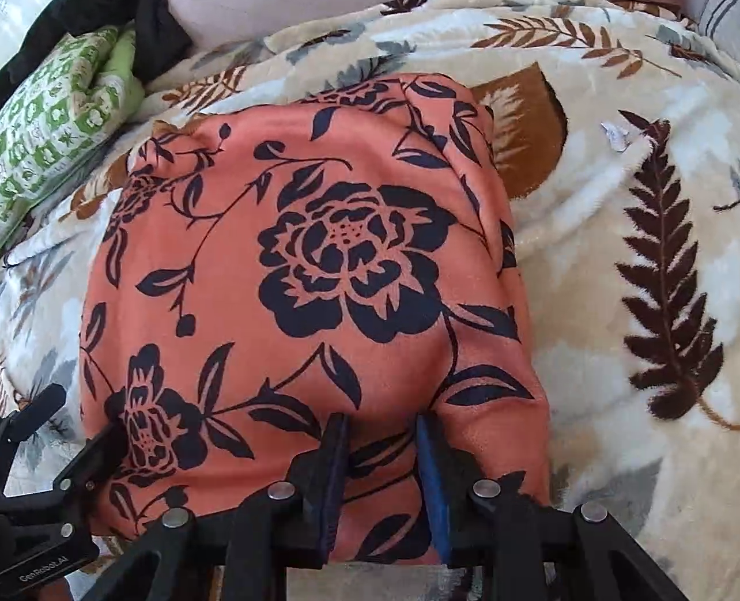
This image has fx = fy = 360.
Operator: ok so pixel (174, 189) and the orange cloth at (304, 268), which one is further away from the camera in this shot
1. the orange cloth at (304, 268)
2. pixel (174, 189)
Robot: 2
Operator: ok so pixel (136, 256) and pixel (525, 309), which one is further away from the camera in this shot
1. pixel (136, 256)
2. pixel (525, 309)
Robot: 1
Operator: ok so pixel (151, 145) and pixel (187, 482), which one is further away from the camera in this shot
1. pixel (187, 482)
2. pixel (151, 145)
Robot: 2
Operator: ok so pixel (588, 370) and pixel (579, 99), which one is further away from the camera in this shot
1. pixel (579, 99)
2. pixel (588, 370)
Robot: 1
